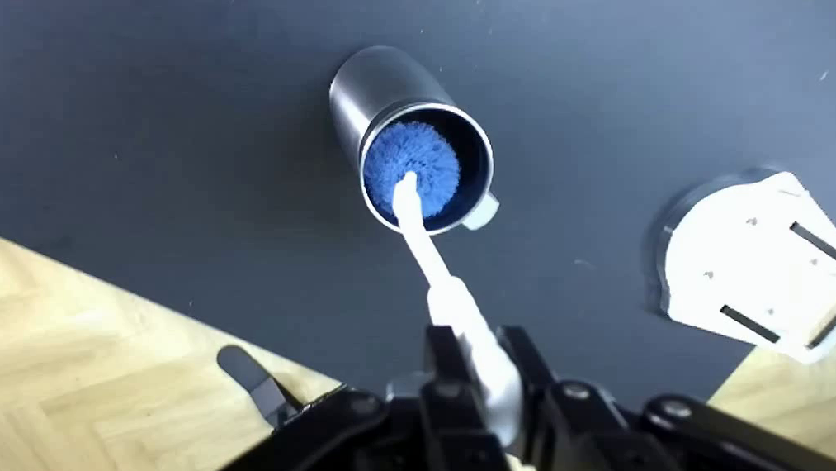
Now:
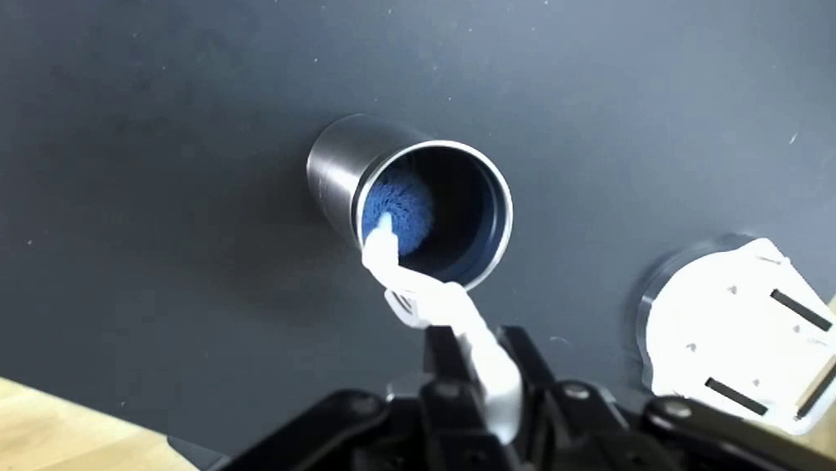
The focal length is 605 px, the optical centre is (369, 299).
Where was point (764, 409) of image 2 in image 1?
[776, 337]
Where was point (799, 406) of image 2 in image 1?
[812, 336]
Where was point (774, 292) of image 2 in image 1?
[794, 225]
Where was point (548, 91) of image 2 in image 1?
[583, 25]
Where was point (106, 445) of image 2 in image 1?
[162, 363]
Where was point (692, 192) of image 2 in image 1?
[719, 127]
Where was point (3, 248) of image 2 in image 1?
[93, 161]
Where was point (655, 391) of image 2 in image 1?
[672, 316]
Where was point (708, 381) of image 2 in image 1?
[723, 308]
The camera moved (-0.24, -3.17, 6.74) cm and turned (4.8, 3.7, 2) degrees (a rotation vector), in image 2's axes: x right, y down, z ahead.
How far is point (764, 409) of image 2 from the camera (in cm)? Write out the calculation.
Same point in image 1: (776, 337)
Lens distortion: small
Corrected for the turn = (776, 337) rotated by (-4.8, -3.7, -2) degrees = (726, 373)
Disparity in x = 726 − 764 = -38 px
Pixels from centre = 726 − 369 = 357 px
Depth = (focal length × move right − pixels from centre × move ahead) / disparity = (605 × (-0.24) − 357 × 6.74) / (-38) = (-145.2 − 2406.18) / (-38) = -2551.38 / (-38) = 67.1 cm
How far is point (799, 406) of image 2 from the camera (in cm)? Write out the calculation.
Same point in image 1: (812, 336)
Lens distortion: small
Corrected for the turn = (812, 336) rotated by (-4.8, -3.7, -2) degrees = (759, 370)
Disparity in x = 759 − 799 = -40 px
Pixels from centre = 759 − 369 = 390 px
Depth = (focal length × move right − pixels from centre × move ahead) / disparity = (605 × (-0.24) − 390 × 6.74) / (-40) = (-145.2 − 2628.6) / (-40) = -2773.8 / (-40) = 69.3 cm
